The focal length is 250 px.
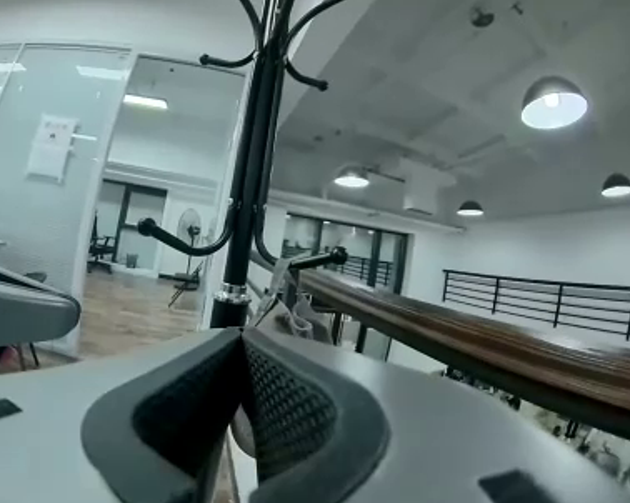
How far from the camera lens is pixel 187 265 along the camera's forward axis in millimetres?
4197

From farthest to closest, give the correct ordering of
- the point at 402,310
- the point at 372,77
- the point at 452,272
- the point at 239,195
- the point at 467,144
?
1. the point at 452,272
2. the point at 467,144
3. the point at 372,77
4. the point at 402,310
5. the point at 239,195

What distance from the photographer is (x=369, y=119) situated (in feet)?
12.409

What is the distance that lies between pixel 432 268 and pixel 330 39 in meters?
6.065

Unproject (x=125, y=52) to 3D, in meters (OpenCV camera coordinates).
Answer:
(-1.332, -1.475, 1.139)

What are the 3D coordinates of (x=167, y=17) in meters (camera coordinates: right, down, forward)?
(-1.043, -1.827, 1.202)

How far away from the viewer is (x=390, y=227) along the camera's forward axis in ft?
19.004

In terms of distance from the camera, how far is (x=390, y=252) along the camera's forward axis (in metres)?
6.346

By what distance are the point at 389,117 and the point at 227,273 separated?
4.183m

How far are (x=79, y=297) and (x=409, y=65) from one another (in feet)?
12.885

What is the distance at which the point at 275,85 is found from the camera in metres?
0.324

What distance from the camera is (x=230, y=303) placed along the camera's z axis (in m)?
0.318

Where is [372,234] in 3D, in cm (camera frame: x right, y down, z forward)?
(138.6, -40.1, 623.1)

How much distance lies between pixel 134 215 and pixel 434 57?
532.7cm

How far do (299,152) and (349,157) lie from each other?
3.600ft

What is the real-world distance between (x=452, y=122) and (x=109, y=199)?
20.463 feet

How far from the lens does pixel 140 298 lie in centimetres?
286.5

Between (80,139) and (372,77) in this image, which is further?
(372,77)

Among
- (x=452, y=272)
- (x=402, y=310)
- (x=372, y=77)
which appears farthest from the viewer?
(x=452, y=272)

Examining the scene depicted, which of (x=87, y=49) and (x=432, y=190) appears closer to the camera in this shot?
(x=87, y=49)

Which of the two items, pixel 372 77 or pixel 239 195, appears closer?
pixel 239 195

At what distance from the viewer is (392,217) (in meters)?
5.766

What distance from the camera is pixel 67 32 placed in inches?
33.64
